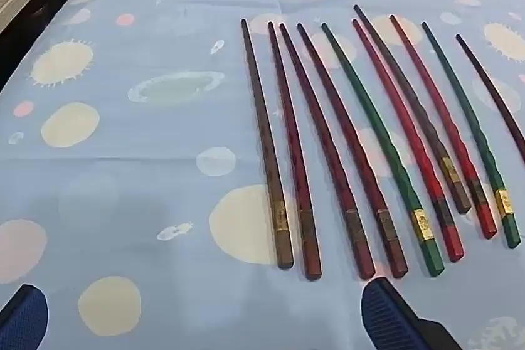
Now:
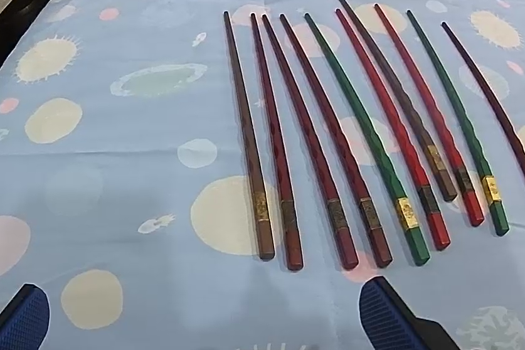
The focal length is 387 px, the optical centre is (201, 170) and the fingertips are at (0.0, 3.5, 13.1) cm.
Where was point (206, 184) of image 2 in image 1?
[225, 193]
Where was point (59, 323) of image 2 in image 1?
[70, 327]
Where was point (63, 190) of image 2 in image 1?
[79, 195]
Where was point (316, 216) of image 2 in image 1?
[334, 226]
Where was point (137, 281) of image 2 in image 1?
[154, 288]
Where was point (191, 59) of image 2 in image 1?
[208, 66]
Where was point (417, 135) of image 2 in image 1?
[432, 147]
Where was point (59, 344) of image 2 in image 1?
[61, 347]
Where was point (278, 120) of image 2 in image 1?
[297, 130]
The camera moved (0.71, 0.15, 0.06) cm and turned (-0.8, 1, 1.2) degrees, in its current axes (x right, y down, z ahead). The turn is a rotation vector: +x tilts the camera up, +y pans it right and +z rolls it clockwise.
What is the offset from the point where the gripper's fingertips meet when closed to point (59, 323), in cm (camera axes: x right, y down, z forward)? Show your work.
In image 1: (70, 327)
Lens distortion: too large to triangulate
Depth ≈ 18.3 cm
Right of the camera ≈ -7.5 cm
Down from the camera ≈ 8.1 cm
From the fingertips = (right, down, depth) - fingertips = (-7.5, 8.1, 18.3) - (0.0, 3.5, 13.1) = (-7.5, 4.6, 5.2) cm
Would the fingertips close on that exact spot? no
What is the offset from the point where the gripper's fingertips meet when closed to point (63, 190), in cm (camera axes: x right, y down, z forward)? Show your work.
In image 1: (79, 195)
Lens distortion: too large to triangulate
Depth ≈ 23.8 cm
Right of the camera ≈ -8.9 cm
Down from the camera ≈ 1.3 cm
From the fingertips = (right, down, depth) - fingertips = (-8.9, 1.3, 23.8) - (0.0, 3.5, 13.1) = (-8.9, -2.2, 10.7) cm
Would the fingertips close on that exact spot? no
